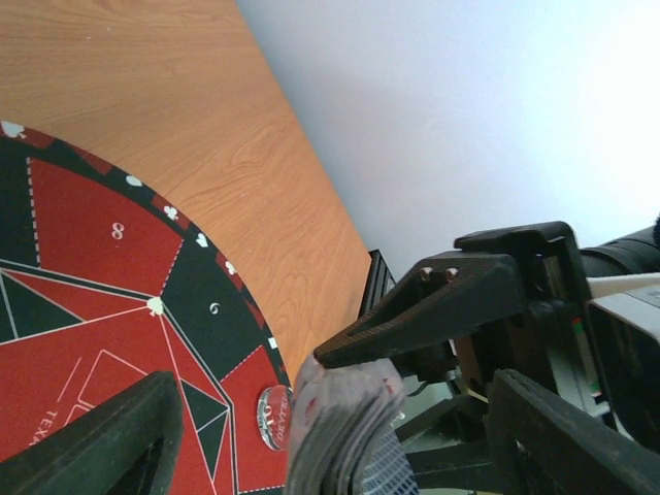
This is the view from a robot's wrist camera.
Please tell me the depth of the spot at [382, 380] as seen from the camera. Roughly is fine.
0.12 metres
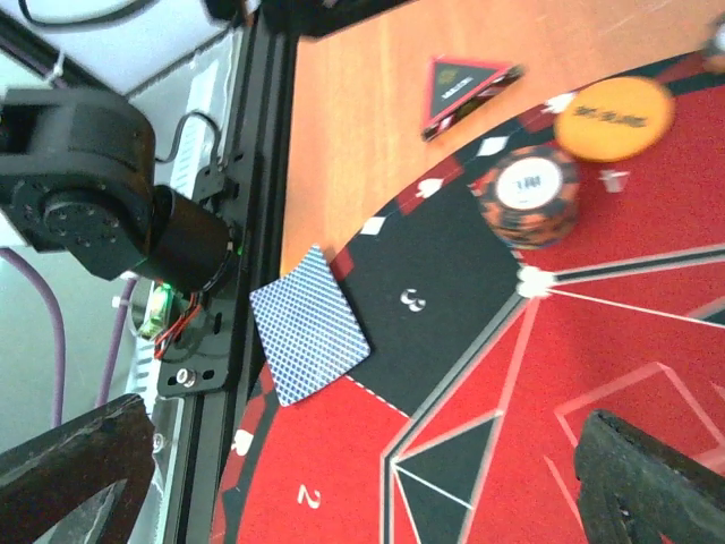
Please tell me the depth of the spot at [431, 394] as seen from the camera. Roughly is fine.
0.22 metres
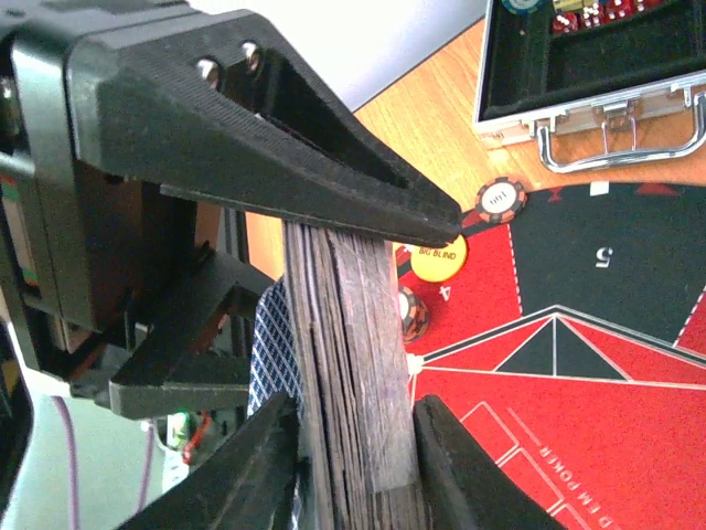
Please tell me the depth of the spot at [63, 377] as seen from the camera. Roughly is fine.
0.12 metres
